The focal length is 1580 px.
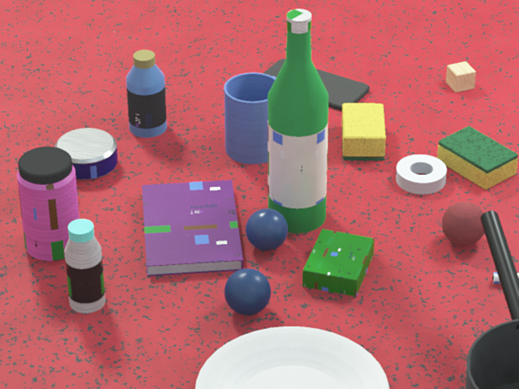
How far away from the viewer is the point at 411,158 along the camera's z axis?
84.77 inches

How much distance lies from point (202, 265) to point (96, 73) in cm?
51.5

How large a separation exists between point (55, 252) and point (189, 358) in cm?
25.3

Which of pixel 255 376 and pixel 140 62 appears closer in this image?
pixel 255 376

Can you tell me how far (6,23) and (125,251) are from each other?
637mm

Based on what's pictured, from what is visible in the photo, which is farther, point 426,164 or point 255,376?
point 426,164

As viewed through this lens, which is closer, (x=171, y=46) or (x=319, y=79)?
(x=319, y=79)

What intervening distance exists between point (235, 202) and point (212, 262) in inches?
6.05

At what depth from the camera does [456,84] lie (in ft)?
7.601

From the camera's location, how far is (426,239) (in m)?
2.035

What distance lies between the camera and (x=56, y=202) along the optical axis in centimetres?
194.5

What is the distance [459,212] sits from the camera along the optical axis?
1992mm

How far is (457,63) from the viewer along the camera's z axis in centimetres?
233.4

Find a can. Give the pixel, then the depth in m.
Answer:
[90, 152], 2.140 m

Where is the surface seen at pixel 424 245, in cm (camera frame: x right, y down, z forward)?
(21.2, 6.6, 202.4)

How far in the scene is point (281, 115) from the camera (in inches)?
76.76

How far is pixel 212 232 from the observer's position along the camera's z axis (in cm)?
202.3

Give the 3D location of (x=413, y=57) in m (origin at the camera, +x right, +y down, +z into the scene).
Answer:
(0.235, -0.210, 2.412)
